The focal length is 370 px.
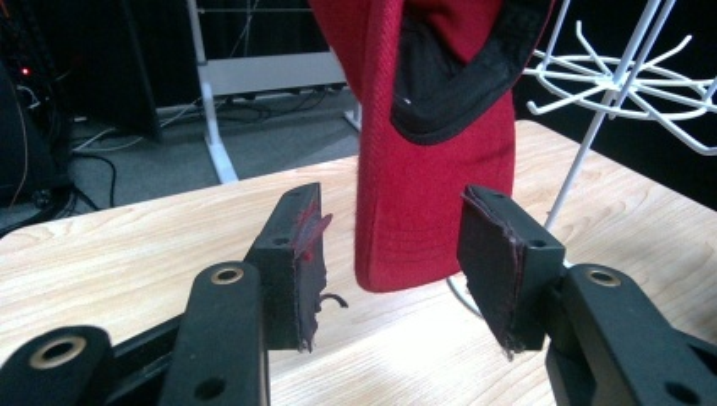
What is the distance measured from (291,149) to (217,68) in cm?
46.4

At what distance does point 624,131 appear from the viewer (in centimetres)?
94.3

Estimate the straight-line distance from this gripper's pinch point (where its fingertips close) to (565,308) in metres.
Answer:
0.054

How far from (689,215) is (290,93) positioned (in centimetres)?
205.8

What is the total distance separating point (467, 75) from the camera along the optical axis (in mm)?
229

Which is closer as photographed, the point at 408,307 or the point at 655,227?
the point at 408,307

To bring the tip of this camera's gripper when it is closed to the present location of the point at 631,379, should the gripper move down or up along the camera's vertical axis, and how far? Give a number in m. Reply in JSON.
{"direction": "down", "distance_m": 0.016}

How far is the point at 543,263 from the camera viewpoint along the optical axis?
2.95 inches

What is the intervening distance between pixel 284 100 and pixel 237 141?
21.52 inches

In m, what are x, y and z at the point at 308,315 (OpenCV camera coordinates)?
(-0.011, 0.026, 0.084)

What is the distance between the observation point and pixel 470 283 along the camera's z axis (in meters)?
0.102

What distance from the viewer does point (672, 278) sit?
0.384m

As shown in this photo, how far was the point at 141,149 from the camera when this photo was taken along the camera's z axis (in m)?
1.643

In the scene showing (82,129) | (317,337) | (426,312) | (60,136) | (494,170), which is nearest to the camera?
(494,170)

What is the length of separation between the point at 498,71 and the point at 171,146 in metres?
1.738

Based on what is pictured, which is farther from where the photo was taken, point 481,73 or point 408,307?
point 408,307

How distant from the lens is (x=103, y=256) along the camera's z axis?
348 mm

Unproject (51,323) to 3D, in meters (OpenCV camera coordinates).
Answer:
(-0.242, 0.096, 0.288)

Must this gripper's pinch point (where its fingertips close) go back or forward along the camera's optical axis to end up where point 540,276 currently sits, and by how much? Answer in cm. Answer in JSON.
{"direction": "back", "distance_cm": 3.7}

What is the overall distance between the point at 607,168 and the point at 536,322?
0.612 m

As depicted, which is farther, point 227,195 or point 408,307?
point 227,195

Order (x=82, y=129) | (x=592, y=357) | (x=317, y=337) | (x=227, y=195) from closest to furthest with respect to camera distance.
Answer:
(x=592, y=357) → (x=317, y=337) → (x=227, y=195) → (x=82, y=129)

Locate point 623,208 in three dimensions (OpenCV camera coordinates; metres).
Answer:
(0.353, 0.009, 0.481)

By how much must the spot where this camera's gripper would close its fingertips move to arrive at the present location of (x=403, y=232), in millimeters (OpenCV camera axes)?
(11, 8, 62)

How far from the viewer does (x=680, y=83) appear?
23.7cm

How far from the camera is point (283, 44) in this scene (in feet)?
5.764
